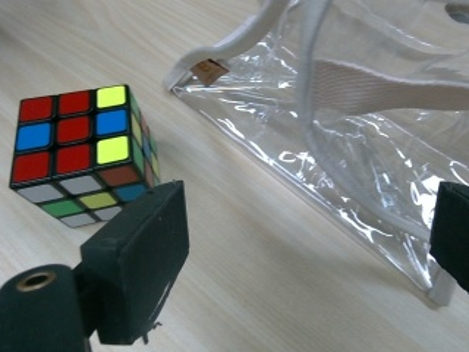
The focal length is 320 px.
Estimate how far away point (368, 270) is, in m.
0.196
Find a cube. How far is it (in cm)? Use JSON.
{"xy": [82, 150], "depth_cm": 15.7}
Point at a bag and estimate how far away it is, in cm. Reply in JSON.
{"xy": [381, 125], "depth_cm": 25.3}
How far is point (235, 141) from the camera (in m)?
0.236
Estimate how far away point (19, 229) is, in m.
0.193
